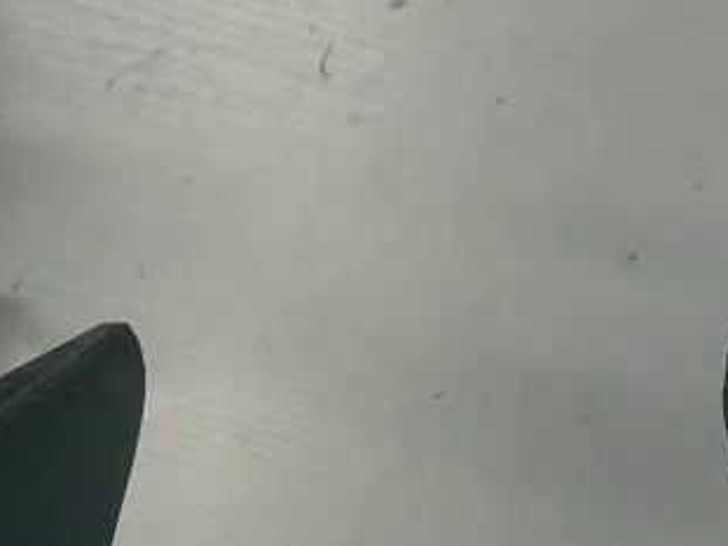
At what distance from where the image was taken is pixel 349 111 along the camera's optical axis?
314 mm

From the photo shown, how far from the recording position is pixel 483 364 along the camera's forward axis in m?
0.321

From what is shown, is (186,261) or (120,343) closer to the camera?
(120,343)

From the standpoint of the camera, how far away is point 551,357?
0.319m

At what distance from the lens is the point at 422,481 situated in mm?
326

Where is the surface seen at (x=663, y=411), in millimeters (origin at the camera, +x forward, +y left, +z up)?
(319, -96, -44)

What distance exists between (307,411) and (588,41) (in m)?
0.145

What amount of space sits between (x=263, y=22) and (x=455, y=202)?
8.1 cm

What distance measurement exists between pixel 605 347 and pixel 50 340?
0.174 meters

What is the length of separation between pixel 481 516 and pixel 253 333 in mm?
93

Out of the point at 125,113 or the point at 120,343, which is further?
the point at 125,113

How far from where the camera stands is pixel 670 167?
310mm

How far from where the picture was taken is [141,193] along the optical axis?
321 millimetres

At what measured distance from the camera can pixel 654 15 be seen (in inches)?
12.00

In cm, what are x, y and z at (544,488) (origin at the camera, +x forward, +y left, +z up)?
(32.4, -5.8, -6.8)

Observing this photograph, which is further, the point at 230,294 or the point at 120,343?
the point at 230,294

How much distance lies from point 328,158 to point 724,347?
0.138 metres

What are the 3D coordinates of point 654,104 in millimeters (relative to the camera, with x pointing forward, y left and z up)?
(308, -91, 53)

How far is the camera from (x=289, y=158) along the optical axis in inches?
12.47

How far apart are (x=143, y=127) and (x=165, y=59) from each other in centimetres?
2.2

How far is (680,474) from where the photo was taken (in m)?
0.321
